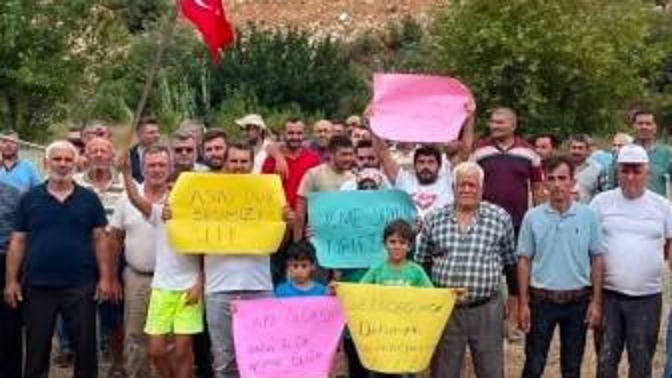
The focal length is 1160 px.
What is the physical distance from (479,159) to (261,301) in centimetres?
206

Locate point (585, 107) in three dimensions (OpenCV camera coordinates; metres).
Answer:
(4.99, -1.64, 22.86)

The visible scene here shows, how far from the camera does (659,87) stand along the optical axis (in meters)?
31.4

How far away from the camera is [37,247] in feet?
24.6

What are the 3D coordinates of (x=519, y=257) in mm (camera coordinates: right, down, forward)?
(1109, 414, 6978)

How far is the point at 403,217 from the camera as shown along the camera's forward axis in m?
7.40

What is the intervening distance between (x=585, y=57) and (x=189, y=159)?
1535 centimetres

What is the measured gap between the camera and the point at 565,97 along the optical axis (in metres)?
22.9

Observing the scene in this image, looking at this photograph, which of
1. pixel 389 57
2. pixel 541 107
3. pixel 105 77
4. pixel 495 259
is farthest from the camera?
pixel 389 57

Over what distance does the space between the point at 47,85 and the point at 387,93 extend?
17.1 m

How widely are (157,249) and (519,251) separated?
2.32 m

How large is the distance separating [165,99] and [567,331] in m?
22.5

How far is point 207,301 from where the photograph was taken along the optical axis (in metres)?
7.30

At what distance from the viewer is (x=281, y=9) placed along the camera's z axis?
37.4 meters

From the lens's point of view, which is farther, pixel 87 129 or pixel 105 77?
pixel 105 77

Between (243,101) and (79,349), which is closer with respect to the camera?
(79,349)

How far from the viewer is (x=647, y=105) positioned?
27.3 m

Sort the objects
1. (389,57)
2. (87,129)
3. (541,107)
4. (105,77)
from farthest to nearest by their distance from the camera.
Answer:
(389,57), (105,77), (541,107), (87,129)

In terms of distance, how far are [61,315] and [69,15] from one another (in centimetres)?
1729

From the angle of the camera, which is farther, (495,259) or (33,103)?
(33,103)

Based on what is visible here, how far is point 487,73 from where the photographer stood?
73.6 ft

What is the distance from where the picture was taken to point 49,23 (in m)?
24.2

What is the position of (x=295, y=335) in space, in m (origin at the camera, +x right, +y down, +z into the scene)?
(-0.24, 0.88, 7.13)
